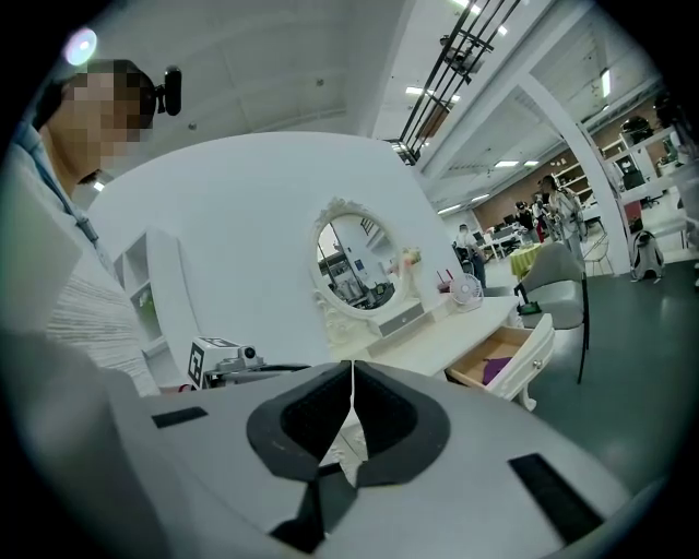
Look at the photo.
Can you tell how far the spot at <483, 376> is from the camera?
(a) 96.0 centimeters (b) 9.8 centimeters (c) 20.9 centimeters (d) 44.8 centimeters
(d) 44.8 centimeters

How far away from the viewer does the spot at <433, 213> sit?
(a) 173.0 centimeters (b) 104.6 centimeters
(b) 104.6 centimeters

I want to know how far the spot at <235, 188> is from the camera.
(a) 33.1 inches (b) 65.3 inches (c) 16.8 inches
(a) 33.1 inches

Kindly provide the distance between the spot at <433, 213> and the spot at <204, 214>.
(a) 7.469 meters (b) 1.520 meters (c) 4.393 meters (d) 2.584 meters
(b) 1.520 meters

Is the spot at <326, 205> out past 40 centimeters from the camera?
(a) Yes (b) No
(a) Yes

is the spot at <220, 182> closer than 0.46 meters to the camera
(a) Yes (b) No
(b) No

